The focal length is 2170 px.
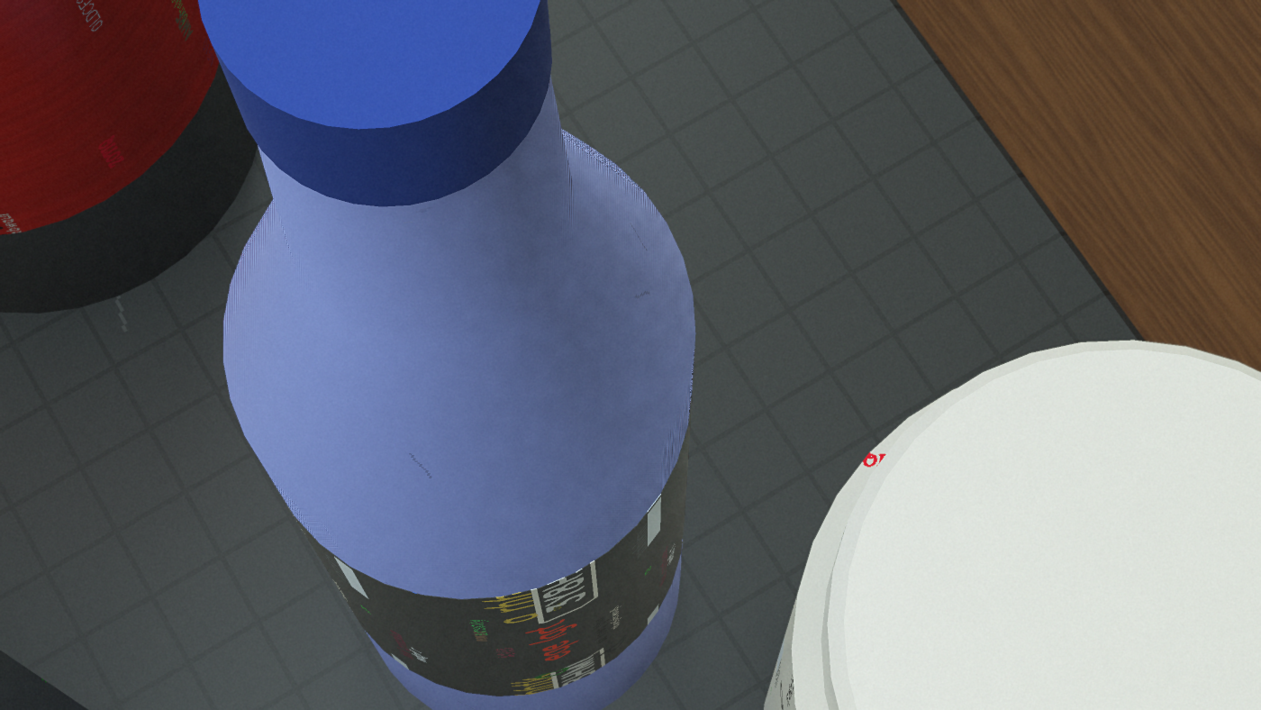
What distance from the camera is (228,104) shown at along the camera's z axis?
1.338 ft

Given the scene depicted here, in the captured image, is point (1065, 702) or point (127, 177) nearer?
point (1065, 702)

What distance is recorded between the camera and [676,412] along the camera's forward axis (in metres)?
0.27

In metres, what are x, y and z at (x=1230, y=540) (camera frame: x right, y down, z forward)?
(0.079, 0.024, 0.287)

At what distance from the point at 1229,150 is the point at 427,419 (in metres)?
1.22

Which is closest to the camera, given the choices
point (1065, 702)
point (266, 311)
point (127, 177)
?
point (266, 311)

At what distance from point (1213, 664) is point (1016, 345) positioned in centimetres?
14.4

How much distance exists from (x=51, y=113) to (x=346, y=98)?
18.4 centimetres

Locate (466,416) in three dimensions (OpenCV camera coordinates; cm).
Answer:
(-1.8, 0.7, 24.4)

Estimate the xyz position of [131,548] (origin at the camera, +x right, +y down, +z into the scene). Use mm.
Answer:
(-94, 36, 408)

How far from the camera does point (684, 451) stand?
301 mm

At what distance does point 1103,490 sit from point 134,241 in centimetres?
20.0

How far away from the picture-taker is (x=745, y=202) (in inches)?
16.92

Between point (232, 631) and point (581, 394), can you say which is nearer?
point (581, 394)

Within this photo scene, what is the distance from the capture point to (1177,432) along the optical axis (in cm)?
29.2

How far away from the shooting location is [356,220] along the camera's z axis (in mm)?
204

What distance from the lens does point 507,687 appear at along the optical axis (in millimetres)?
352

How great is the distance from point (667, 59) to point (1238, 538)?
189 millimetres

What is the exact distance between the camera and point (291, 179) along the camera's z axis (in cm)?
20.3

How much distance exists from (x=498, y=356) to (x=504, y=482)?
23 millimetres

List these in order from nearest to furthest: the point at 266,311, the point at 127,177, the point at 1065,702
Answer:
the point at 266,311 < the point at 1065,702 < the point at 127,177

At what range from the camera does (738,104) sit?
43.7cm
